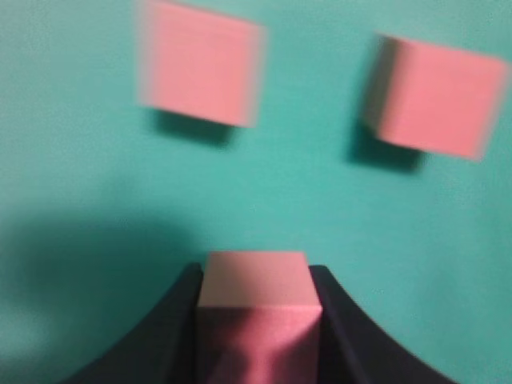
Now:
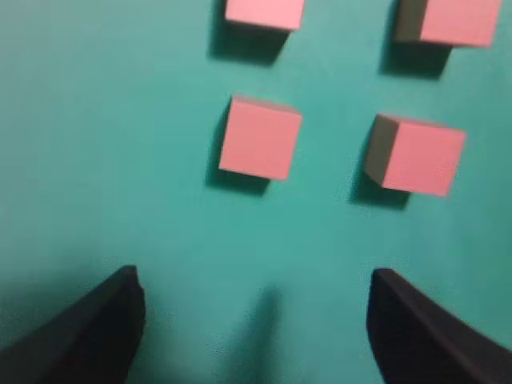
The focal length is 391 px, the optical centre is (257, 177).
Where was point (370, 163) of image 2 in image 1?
[368, 108]
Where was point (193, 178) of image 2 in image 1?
[125, 120]
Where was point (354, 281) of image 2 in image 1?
[342, 265]
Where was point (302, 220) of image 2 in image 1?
[274, 184]
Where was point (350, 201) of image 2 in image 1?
[339, 160]
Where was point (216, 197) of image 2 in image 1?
[158, 148]
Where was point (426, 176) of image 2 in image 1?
[449, 128]
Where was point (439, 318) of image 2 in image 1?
on the gripper
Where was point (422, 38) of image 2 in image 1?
out of view
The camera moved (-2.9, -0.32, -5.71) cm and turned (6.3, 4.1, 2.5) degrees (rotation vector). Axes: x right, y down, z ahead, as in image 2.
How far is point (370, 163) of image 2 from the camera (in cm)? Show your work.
In image 1: (368, 108)
Lens distortion: small
With the camera's turn undone = (368, 108) rotated by (-6.3, -4.1, -2.5) degrees = (335, 148)
Disparity in x = 335 − 370 = -35 px
Pixels from centre = 335 − 257 = 78 px
Depth = (focal length × move right − pixels from centre × move ahead) / disparity = (391 × (-2.9) − 78 × (-5.71)) / (-35) = (-1133.9 − (-445.38)) / (-35) = -688.52 / (-35) = 19.7 cm
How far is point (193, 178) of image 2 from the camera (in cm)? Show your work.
In image 1: (125, 120)
Lens distortion: small
With the camera's turn undone = (125, 120) rotated by (-6.3, -4.1, -2.5) degrees = (93, 169)
Disparity in x = 93 − 193 = -100 px
Pixels from centre = 93 − 257 = -164 px
Depth = (focal length × move right − pixels from centre × move ahead) / disparity = (391 × (-2.9) − (-164) × (-5.71)) / (-100) = (-1133.9 − 936.44) / (-100) = -2070.34 / (-100) = 20.7 cm
